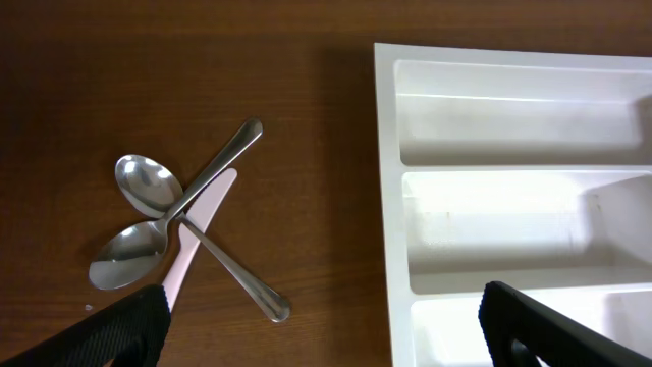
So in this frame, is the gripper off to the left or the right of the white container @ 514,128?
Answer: left
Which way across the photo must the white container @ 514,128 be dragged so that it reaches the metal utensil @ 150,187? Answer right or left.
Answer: left
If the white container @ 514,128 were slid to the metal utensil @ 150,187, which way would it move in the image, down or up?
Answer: down
